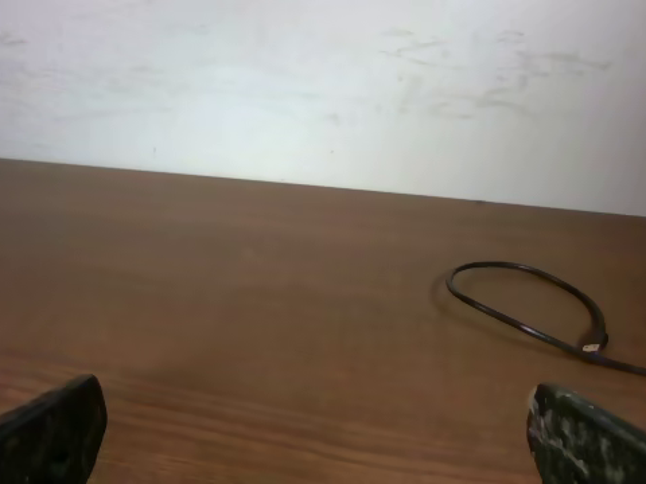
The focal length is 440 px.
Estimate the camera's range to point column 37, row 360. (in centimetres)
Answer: Approximately 32.6 centimetres
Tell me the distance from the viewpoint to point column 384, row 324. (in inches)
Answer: Approximately 14.9 inches
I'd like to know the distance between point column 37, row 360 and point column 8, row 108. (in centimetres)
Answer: Approximately 50.2 centimetres
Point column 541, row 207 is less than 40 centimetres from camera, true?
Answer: No
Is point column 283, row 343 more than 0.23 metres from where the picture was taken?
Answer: Yes
